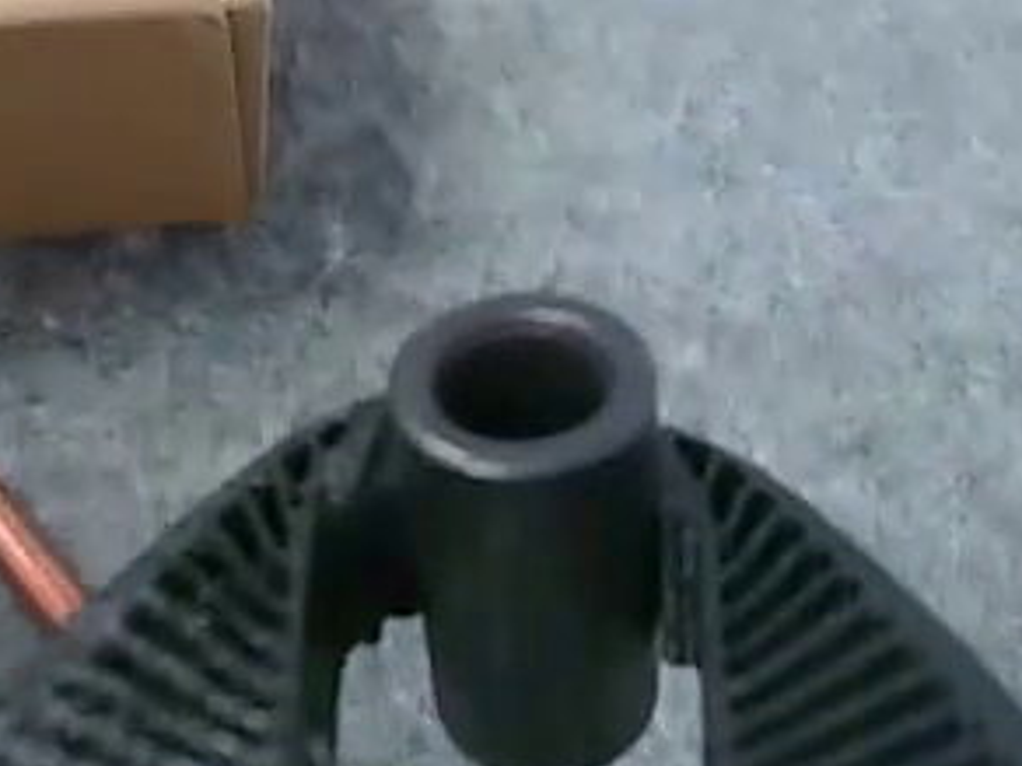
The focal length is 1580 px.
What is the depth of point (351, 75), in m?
0.373
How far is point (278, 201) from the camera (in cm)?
34.7
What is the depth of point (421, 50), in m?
0.380
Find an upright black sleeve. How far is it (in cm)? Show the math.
Pixel: (526, 519)
Edge pixels: (409, 545), (661, 530)
Span in pixels = sqrt((661 - 409)^2 + (545 - 530)^2) = 252 px
Real span ≈ 1.9 cm
Distance from the camera = focal length * real span / span in pixels = 1580 * 1.9 / 252 = 11.9 cm
